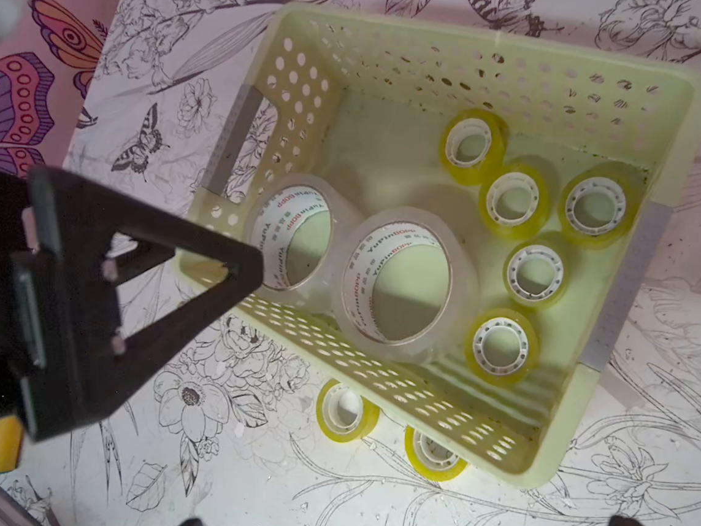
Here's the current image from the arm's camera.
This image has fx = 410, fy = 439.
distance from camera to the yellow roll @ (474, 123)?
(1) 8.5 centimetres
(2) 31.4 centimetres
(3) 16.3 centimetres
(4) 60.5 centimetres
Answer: 2
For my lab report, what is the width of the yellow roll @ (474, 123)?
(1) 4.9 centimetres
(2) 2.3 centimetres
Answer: 1
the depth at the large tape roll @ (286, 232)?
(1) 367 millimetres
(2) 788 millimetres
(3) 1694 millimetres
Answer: 1
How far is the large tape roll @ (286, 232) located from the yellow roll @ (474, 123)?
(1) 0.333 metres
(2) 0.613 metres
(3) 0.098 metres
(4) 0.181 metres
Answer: 4
